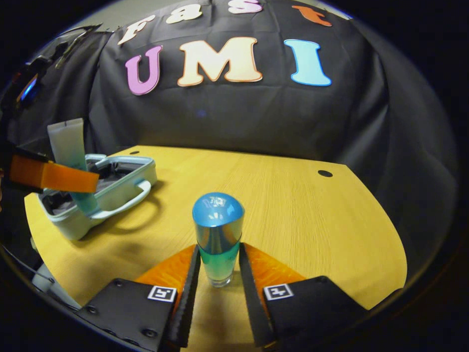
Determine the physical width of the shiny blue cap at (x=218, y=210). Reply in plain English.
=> To grasp the shiny blue cap at (x=218, y=210), the gripper must open about 3.2 cm.
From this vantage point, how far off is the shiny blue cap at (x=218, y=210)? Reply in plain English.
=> The camera is separated from the shiny blue cap at (x=218, y=210) by 9.8 cm.
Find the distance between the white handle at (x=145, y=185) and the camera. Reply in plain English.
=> In this image, the depth of the white handle at (x=145, y=185) is roughly 34.7 cm.
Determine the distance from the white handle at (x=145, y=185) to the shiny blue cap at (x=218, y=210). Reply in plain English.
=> A straight line from the white handle at (x=145, y=185) to the shiny blue cap at (x=218, y=210) would be 30.3 cm long.
